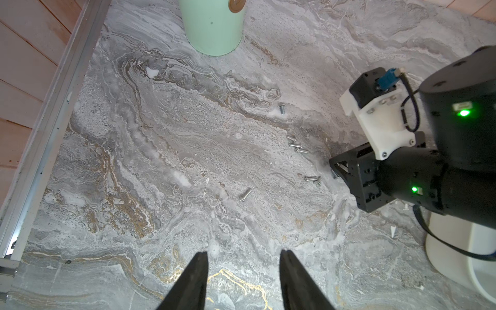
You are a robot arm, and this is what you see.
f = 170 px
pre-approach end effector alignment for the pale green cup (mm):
47 to the left, 142 up
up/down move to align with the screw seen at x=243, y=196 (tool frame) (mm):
85 down
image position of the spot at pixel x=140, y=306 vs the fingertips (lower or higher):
lower
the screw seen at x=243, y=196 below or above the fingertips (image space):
above
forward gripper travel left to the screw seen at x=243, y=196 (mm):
157
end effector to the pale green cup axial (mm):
244
